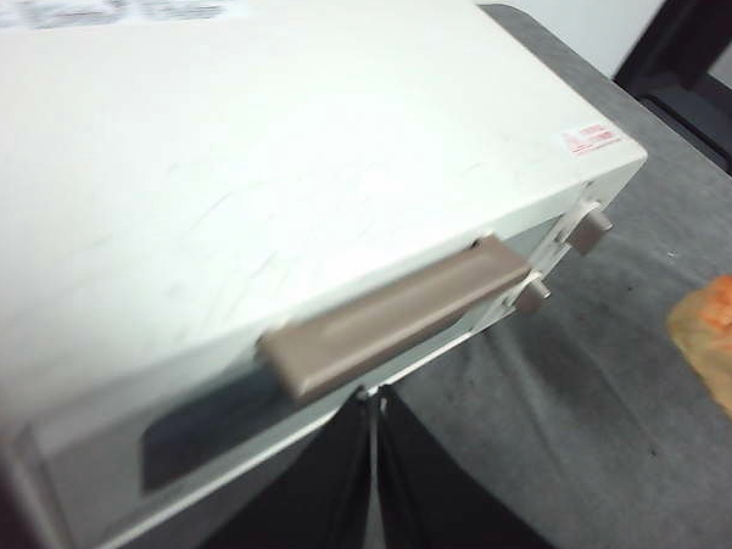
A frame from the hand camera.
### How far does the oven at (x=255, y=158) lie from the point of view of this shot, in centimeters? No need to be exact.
That's 24 cm.

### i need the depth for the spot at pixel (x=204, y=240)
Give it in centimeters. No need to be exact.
Depth: 20 cm.

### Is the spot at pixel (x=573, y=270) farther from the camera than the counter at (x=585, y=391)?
Yep.

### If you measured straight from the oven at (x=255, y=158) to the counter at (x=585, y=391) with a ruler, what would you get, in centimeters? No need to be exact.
Looks like 38 cm.

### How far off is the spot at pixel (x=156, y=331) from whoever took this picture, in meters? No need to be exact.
That's 0.18 m.

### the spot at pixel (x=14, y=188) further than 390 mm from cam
Nope.

